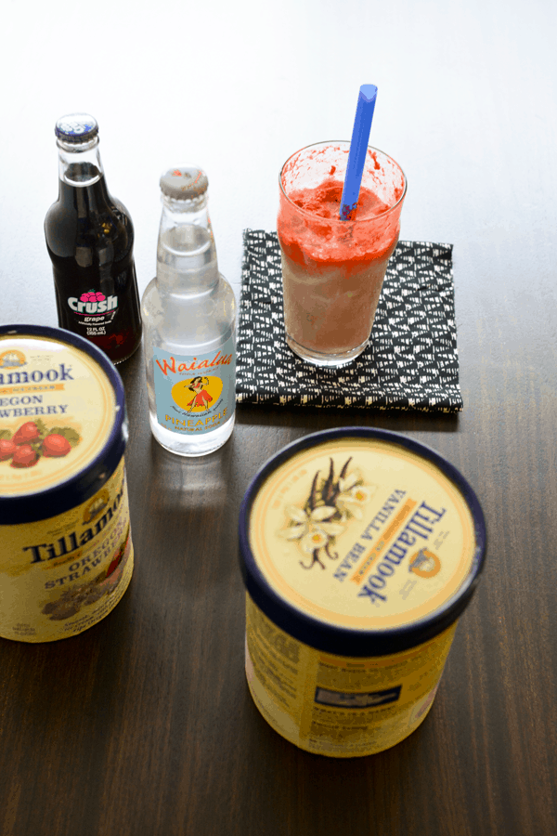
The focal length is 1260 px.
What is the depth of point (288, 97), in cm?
121.4
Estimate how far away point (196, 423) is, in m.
0.856
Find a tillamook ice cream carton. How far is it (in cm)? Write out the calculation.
Pixel: (354, 586)
Edge pixels: (331, 753), (376, 430)
Size in the image = sqrt((376 - 331)**2 + (753 - 430)**2) = 326 px
True size ~ 17.7 cm
Depth = focal length * true size / size in the image = 1260 * 17.7 / 326 = 68.4 cm
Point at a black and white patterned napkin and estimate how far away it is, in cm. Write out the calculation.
Pixel: (388, 356)
Edge pixels: (238, 337), (455, 337)
Size in the image = 455 - 238 = 217 px
True size ~ 16.5 cm
Depth = focal length * true size / size in the image = 1260 * 16.5 / 217 = 95.8 cm
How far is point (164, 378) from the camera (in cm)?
83.1
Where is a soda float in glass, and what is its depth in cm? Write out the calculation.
Pixel: (334, 250)
Edge pixels: (323, 365), (345, 142)
Size in the image = sqrt((345 - 323)**2 + (365 - 142)**2) = 224 px
True size ~ 16.3 cm
Depth = focal length * true size / size in the image = 1260 * 16.3 / 224 = 91.7 cm
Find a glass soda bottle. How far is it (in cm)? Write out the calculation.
Pixel: (188, 324)
Edge pixels: (183, 165), (194, 455)
Size in the image = sqrt((194 - 183)**2 + (455 - 165)**2) = 290 px
True size ~ 19.1 cm
Depth = focal length * true size / size in the image = 1260 * 19.1 / 290 = 83.0 cm
